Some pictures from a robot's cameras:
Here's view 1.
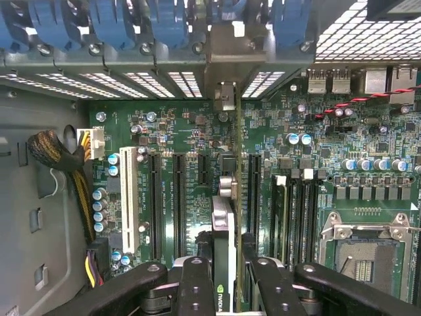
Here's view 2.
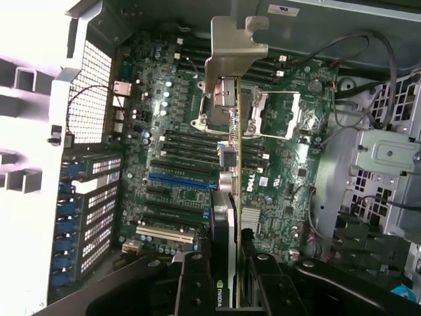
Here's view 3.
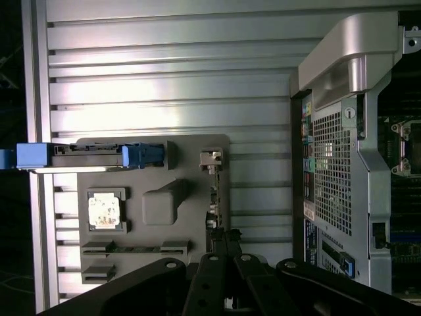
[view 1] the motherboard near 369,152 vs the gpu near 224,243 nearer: The gpu.
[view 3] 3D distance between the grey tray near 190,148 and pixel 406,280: 33.7 cm.
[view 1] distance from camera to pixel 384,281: 21.8 cm.
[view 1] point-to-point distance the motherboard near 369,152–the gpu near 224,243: 15.3 cm.
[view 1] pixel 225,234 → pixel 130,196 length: 10.5 cm.
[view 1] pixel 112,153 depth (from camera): 21.3 cm.
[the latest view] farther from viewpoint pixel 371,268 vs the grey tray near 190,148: The grey tray near 190,148.
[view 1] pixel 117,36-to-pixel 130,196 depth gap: 11.6 cm.
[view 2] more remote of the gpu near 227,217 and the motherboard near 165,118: The motherboard.
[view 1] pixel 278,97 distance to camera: 20.6 cm.
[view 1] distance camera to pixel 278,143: 21.0 cm.
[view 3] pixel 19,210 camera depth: 124.7 cm.
